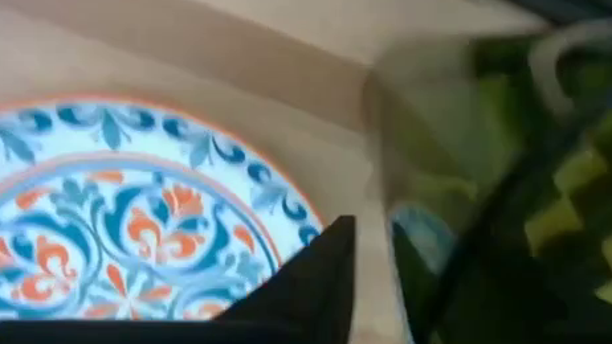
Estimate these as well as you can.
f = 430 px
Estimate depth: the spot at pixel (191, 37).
around 186 millimetres

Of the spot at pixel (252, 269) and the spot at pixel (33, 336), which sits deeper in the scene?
the spot at pixel (252, 269)

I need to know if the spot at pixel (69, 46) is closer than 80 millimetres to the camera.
no

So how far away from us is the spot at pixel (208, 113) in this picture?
around 197 millimetres

